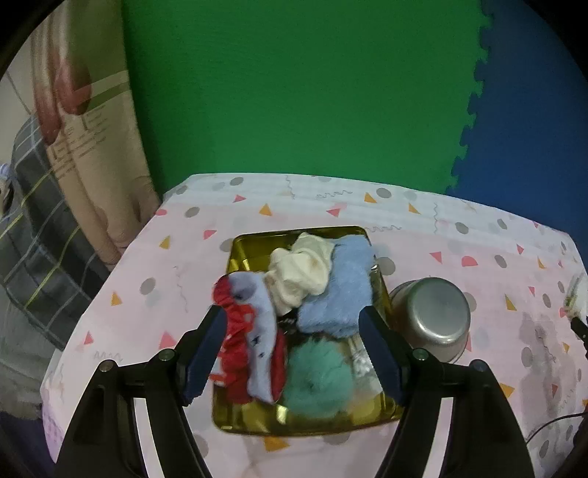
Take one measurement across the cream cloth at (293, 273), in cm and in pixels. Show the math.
Actual size ≈ 6.8 cm
Edge pixels: (268, 289), (333, 250)
Size in the image = sqrt((333 - 268)^2 + (289 - 250)^2) = 76 px
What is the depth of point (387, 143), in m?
0.381
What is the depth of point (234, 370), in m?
0.154
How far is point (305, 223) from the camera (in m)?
0.371
